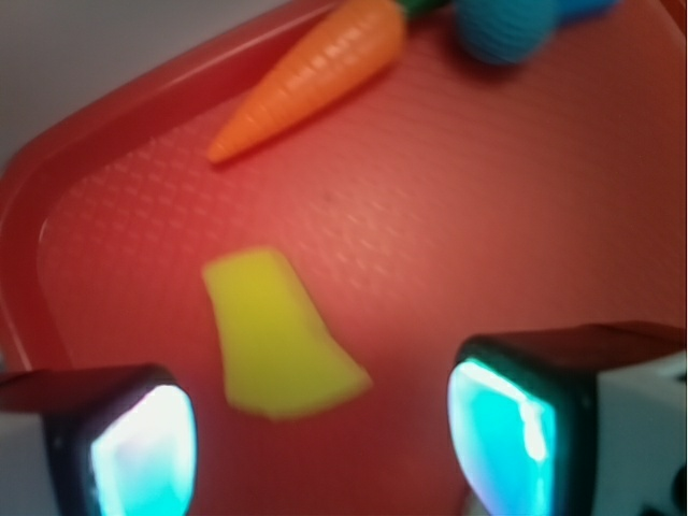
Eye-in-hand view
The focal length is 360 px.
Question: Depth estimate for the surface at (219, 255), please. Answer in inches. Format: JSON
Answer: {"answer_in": 5.7}

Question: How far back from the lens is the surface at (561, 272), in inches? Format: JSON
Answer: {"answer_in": 5.7}

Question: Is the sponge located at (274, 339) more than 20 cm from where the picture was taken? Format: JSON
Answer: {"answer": false}

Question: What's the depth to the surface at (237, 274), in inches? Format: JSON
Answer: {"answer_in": 4.5}

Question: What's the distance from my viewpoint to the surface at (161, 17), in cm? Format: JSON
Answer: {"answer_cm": 13.3}

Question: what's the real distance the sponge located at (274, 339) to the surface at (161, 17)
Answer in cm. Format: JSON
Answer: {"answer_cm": 13.4}

